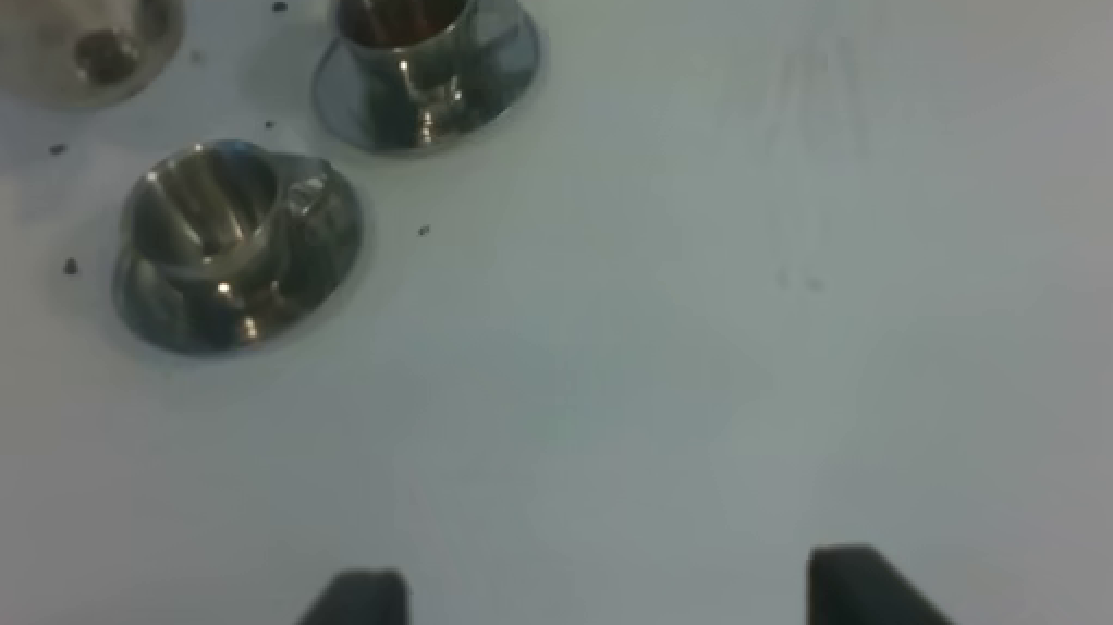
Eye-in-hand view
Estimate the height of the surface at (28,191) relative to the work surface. About 0.0 centimeters
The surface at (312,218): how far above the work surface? About 1.8 centimeters
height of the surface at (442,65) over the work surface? About 3.2 centimeters
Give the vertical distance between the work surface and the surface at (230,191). About 3.1 centimeters
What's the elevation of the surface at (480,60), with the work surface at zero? About 1.8 centimeters
